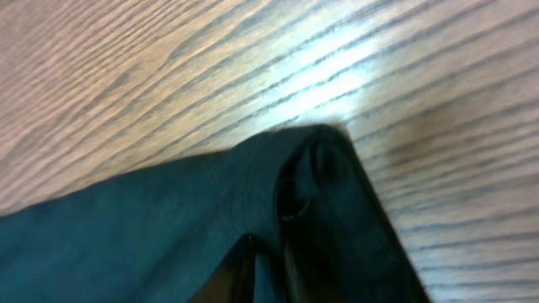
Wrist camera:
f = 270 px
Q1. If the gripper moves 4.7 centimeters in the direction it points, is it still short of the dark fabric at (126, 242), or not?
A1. Yes.

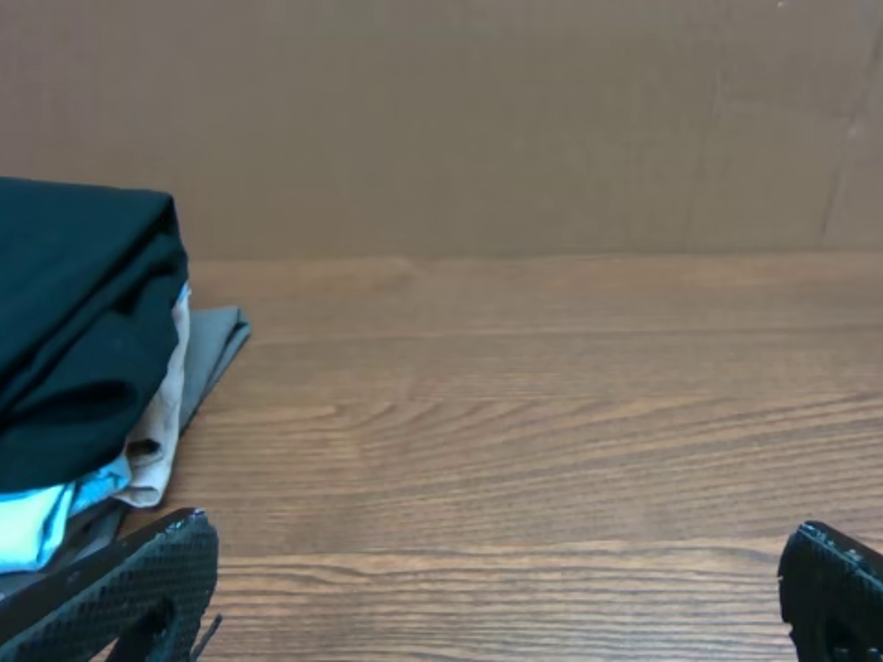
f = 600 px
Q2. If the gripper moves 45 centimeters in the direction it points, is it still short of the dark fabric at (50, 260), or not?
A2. No.

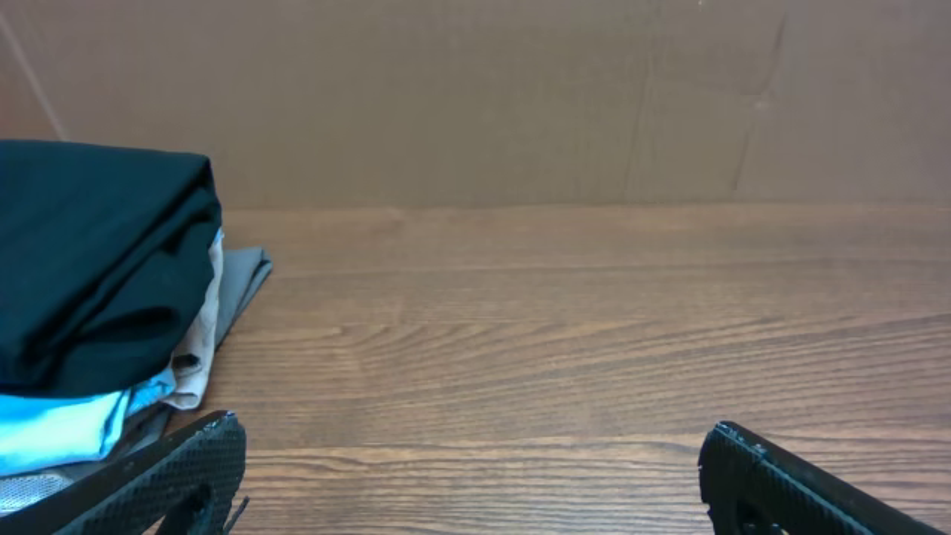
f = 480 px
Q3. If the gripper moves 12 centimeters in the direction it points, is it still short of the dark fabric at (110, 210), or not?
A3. Yes.

